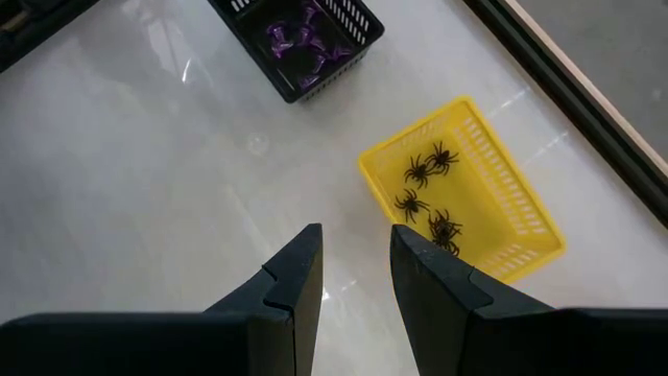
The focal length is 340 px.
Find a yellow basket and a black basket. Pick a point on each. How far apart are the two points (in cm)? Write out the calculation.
Yellow basket: at (508, 241), depth ≈ 31.7 cm
Black basket: at (349, 27), depth ≈ 35.1 cm
Offset across the image ≈ 26.3 cm
Depth offset = 35.1 − 31.7 = 3.4 cm
Straight-line distance = √(offset across the image² + depth offset²) = √(26.3² + 3.4²) = 26.5 cm
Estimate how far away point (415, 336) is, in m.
0.09
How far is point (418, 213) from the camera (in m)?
0.33
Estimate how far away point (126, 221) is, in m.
0.36
